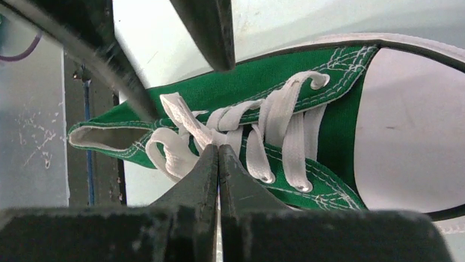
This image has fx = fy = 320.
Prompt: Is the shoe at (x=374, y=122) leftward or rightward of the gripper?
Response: right

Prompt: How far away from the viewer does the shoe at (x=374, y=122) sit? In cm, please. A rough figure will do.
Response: 13

